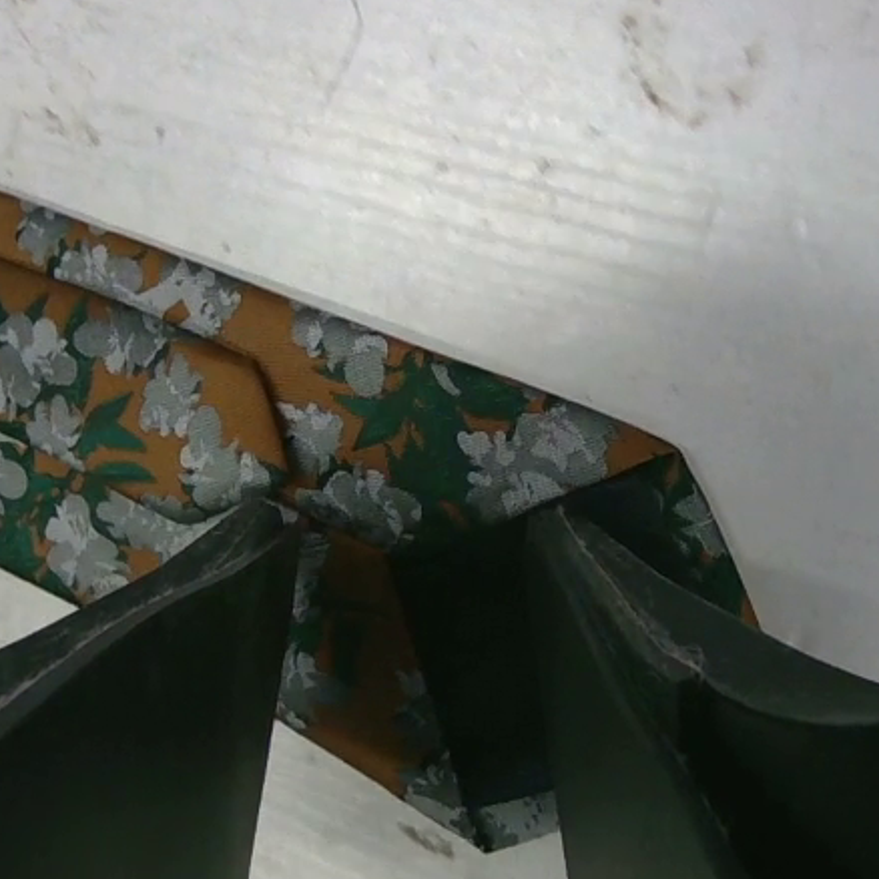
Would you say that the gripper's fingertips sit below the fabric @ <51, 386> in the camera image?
Yes

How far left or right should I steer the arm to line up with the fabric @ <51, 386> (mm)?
Left by 68 mm

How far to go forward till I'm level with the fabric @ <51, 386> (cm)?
2.8 cm

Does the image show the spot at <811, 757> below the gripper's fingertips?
Yes

